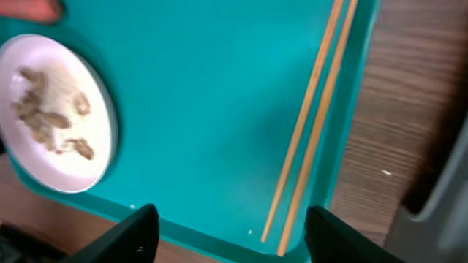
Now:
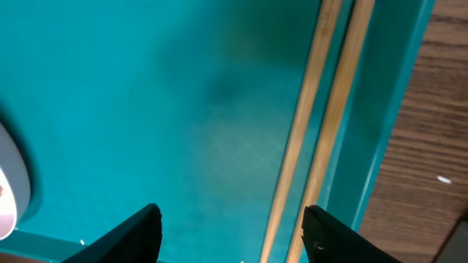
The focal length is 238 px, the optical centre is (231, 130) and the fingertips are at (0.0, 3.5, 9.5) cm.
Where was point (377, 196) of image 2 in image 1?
[348, 182]
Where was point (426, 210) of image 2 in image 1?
[378, 196]
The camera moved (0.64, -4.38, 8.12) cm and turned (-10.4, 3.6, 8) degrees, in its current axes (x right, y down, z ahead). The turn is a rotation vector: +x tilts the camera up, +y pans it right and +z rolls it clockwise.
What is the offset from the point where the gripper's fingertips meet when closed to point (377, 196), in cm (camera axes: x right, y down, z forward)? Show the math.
In image 1: (348, 182)
Lens distortion: small
Corrected for the turn = (348, 182) rotated by (10.4, -3.6, -8) degrees = (331, 122)
Shift in y = 122 − 196 = -74 px
Pixels from centre = 122 − 130 = -8 px
Depth = (focal length × move down − pixels from centre × move ahead) ÷ shift = (238 × (-4.38) − (-8) × 8.12) ÷ (-74) = (-1042.44 − (-64.96)) ÷ (-74) = -977.48 ÷ (-74) = 13.2 cm
Right of the camera = (x − centre x) × depth ÷ focal length = (377 − 231) × 13.2 ÷ 238 = 8.1 cm
Down from the camera = (y − centre y) × depth ÷ focal length = (196 − 130) × 13.2 ÷ 238 = 3.7 cm
Offset = (right, down, depth) − fingertips = (8.1, 3.7, 13.2) − (0.0, 3.5, 9.5) = (8.1, 0.2, 3.7) cm
If I closed now, would that point be between the fingertips? no
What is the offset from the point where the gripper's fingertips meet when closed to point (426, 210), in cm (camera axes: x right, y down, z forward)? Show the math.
In image 1: (378, 196)
Lens distortion: small
Corrected for the turn = (378, 196) rotated by (10.4, -3.6, -8) degrees = (359, 131)
Shift in y = 131 − 210 = -79 px
Pixels from centre = 131 − 130 = 1 px
Depth = (focal length × move down − pixels from centre × move ahead) ÷ shift = (238 × (-4.38) − 1 × 8.12) ÷ (-79) = (-1042.44 − 8.12) ÷ (-79) = -1050.56 ÷ (-79) = 13.3 cm
Right of the camera ≈ 11.0 cm
Down from the camera ≈ 4.6 cm
Offset = (right, down, depth) − fingertips = (11.0, 4.6, 13.3) − (0.0, 3.5, 9.5) = (11.0, 1.1, 3.8) cm
If I closed now, would that point be between the fingertips? no
